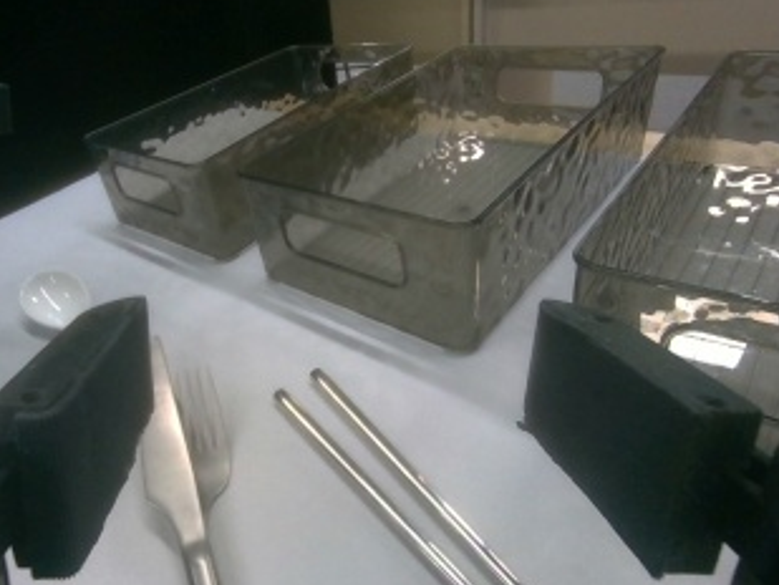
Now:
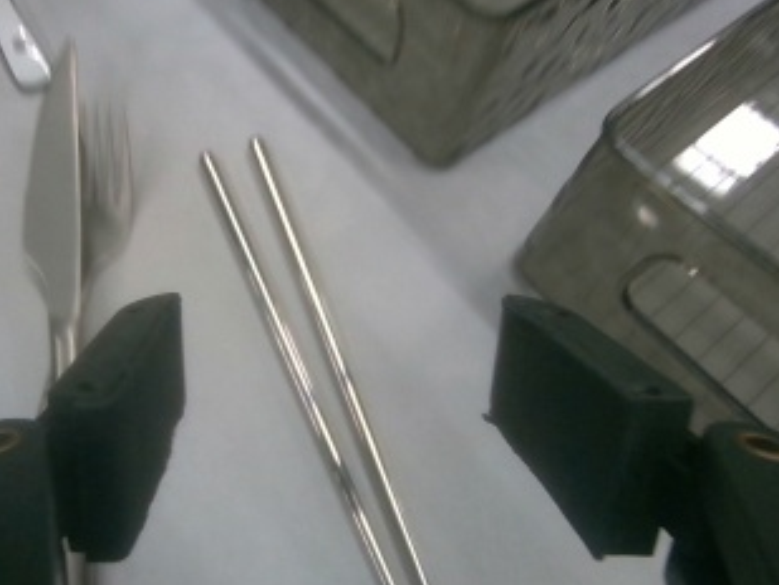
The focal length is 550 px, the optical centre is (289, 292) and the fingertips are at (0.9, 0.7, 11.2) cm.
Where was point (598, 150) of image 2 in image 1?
[582, 280]
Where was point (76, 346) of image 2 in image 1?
[209, 569]
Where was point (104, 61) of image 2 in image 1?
[179, 352]
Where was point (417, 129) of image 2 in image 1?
[439, 329]
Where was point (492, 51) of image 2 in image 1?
[475, 249]
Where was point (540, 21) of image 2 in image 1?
[498, 223]
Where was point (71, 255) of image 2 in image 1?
[190, 489]
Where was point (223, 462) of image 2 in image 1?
out of view
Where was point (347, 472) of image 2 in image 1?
out of view
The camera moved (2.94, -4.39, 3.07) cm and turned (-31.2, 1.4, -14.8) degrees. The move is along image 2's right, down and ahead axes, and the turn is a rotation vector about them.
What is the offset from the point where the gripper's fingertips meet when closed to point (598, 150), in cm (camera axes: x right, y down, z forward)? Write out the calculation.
Same point in image 1: (582, 280)
Lens distortion: small
Corrected for the turn = (582, 280) rotated by (31.2, -1.4, 14.8) degrees = (637, 41)
Parallax in y = 41 - 150 = -109 px
Pixels from centre = 41 - 292 = -251 px
Depth = (focal length * move down - pixels from centre * move ahead) / parallax = (550 * (-4.39) - (-251) * 3.07) / (-109) = (-2414.5 - (-770.57)) / (-109) = -1643.93 / (-109) = 15.1 cm
Right of the camera = (x - centre x) * depth / focal length = (598 - 289) * 15.1 / 550 = 8.5 cm
Down from the camera = (y - centre y) * depth / focal length = (150 - 292) * 15.1 / 550 = -3.9 cm
From the fingertips = (right, down, depth) - fingertips = (8.5, -3.9, 15.1) - (0.9, 0.7, 11.2) = (7.6, -4.6, 3.9) cm
Between the fingers? no
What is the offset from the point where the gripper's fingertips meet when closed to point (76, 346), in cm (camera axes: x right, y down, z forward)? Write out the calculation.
Same point in image 1: (209, 569)
Lens distortion: small
Corrected for the turn = (209, 569) rotated by (31.2, -1.4, 14.8) degrees = (178, 225)
Parallax in y = 225 - 346 = -121 px
Pixels from centre = 225 - 292 = -67 px
Depth = (focal length * move down - pixels from centre * move ahead) / parallax = (550 * (-4.39) - (-67) * 3.07) / (-121) = (-2414.5 - (-205.69)) / (-121) = -2208.81 / (-121) = 18.3 cm
Right of the camera = (x - centre x) * depth / focal length = (76 - 289) * 18.3 / 550 = -7.1 cm
Down from the camera = (y - centre y) * depth / focal length = (346 - 292) * 18.3 / 550 = 1.8 cm
From the fingertips = (right, down, depth) - fingertips = (-7.1, 1.8, 18.3) - (0.9, 0.7, 11.2) = (-8.0, 1.1, 7.1) cm
Between the fingers? no
